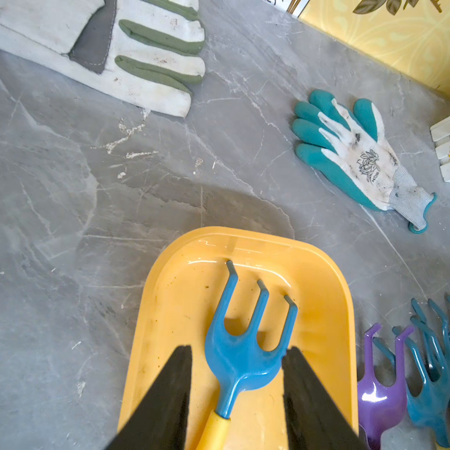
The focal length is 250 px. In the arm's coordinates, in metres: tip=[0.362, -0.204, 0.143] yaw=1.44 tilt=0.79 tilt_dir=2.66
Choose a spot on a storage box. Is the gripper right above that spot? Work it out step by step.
Storage box: at (174, 296)
Where the gripper would land: (181, 321)
Gap right in the image ≈ -0.007 m
Gap up in the image ≈ 0.019 m
Image right, in the arm's axes = (cos(yaw), sin(yaw)) = (cos(1.44), sin(1.44)) = (0.130, 0.991)
Image up, in the arm's axes = (-sin(yaw), cos(yaw)) = (-0.991, 0.130)
Move = gap right × image right + gap up × image up = -0.007 × (0.130, 0.991) + 0.019 × (-0.991, 0.130) = (-0.020, -0.004) m
Target = tip + move = (0.362, -0.204) + (-0.020, -0.004) = (0.342, -0.208) m
Length of the move = √((-0.020)² + (-0.004)²) = 0.02040 m
Lined up (within 0.02 m)? 0.02040 ≥ 0.02, so no
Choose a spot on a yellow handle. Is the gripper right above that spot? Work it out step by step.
Yellow handle: at (215, 434)
Where the gripper would land: (181, 321)
Gap right in the image ≈ 0.027 m
Gap up in the image ≈ -0.076 m
Image right, in the arm's axes = (cos(yaw), sin(yaw)) = (cos(1.44), sin(1.44)) = (0.130, 0.991)
Image up, in the arm's axes = (-sin(yaw), cos(yaw)) = (-0.991, 0.130)
Move = gap right × image right + gap up × image up = 0.027 × (0.130, 0.991) + (-0.076) × (-0.991, 0.130) = (0.079, 0.017) m
Target = tip + move = (0.362, -0.204) + (0.079, 0.017) = (0.441, -0.187) m
Length of the move = √(0.079² + 0.017²) = 0.081 m
Lined up (within 0.02 m)? 0.081 ≥ 0.02, so no
